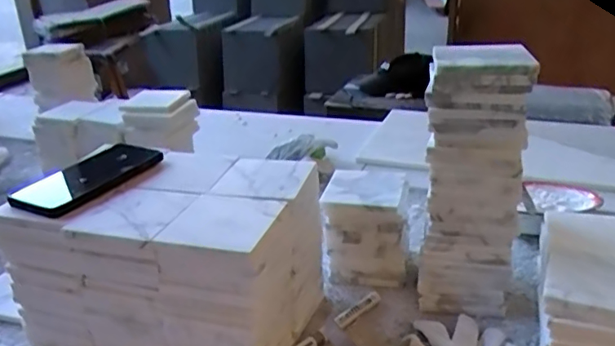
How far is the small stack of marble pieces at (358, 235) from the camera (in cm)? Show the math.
Edges: (365, 171), (365, 285)
True size ≈ 15.7 cm
Apparent size = 285 - 171 = 114 px
Focal length ≈ 540 px
Distance from the camera = focal length * true size / apparent size = 540 * 15.7 / 114 = 74.4 cm
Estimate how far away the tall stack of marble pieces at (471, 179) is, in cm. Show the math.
Edges: (487, 44), (450, 313)
True size ≈ 31.7 cm
Apparent size = sqrt((487 - 450)^2 + (313 - 44)^2) = 272 px
Distance from the camera = focal length * true size / apparent size = 540 * 31.7 / 272 = 62.9 cm
